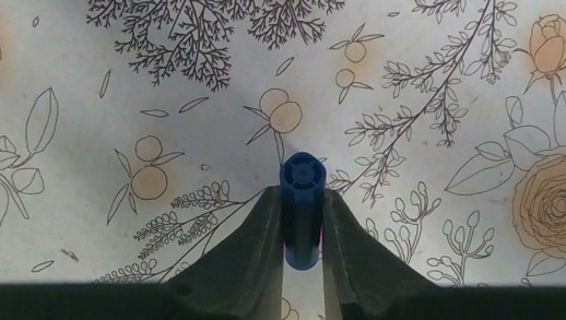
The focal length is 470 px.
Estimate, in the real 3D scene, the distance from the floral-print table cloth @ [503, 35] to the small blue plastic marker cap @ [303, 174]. 8.4 centimeters
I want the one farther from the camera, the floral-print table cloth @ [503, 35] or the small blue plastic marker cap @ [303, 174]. The floral-print table cloth
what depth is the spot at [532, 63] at 15.1 centimeters
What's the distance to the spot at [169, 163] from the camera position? 15.0 centimeters
